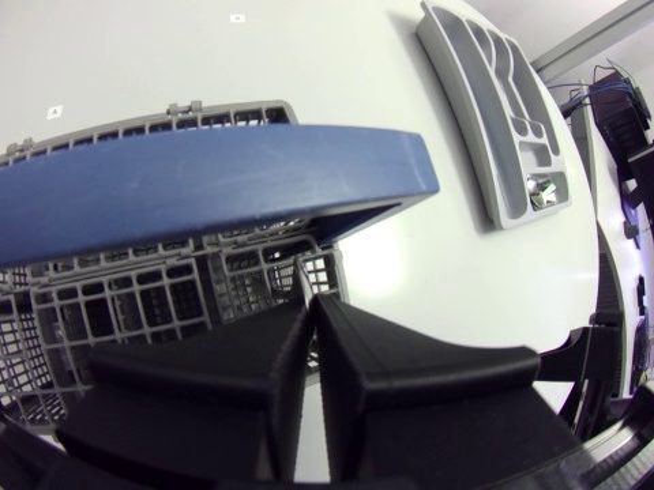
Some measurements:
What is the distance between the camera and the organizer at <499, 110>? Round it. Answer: approx. 38 cm
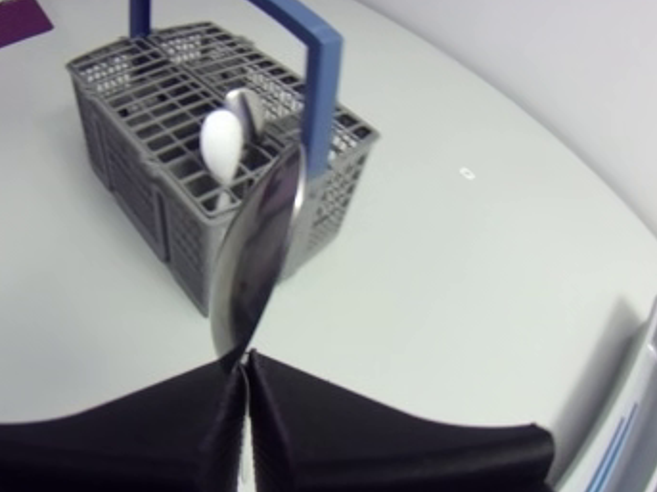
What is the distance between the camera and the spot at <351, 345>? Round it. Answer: approx. 33 cm
